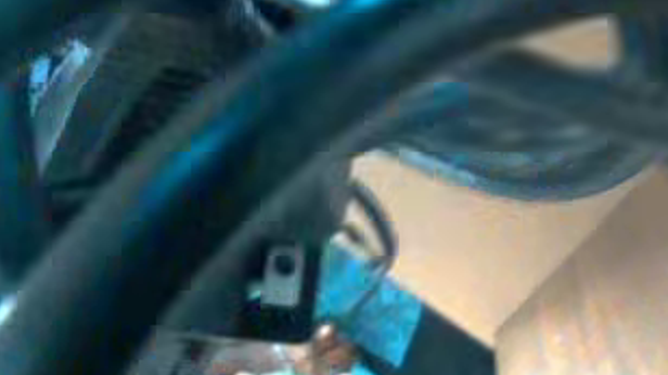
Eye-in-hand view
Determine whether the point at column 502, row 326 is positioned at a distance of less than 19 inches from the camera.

no

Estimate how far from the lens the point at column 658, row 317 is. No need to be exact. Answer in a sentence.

The estimated depth of the point at column 658, row 317 from the camera is 26 inches.

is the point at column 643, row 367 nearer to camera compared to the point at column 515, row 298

yes

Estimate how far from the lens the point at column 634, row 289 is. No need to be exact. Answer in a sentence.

Along the camera's viewing axis, the point at column 634, row 289 is 29 inches out.

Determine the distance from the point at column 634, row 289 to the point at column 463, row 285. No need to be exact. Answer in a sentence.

Between the point at column 634, row 289 and the point at column 463, row 285, the distance is 12 inches.

